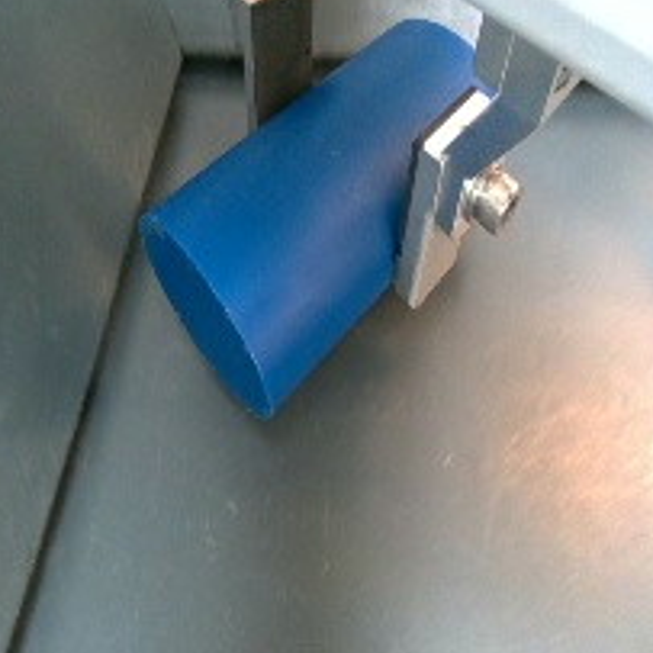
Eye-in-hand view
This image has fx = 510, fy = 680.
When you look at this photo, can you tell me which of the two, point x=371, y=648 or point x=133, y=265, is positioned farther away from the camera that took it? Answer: point x=133, y=265
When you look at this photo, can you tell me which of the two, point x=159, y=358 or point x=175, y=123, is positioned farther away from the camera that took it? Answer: point x=175, y=123
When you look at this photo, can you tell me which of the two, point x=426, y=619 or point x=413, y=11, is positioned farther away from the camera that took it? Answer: point x=413, y=11
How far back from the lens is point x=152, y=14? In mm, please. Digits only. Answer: 198
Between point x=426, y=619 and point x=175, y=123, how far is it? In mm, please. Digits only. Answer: 162
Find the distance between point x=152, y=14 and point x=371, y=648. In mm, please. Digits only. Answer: 189
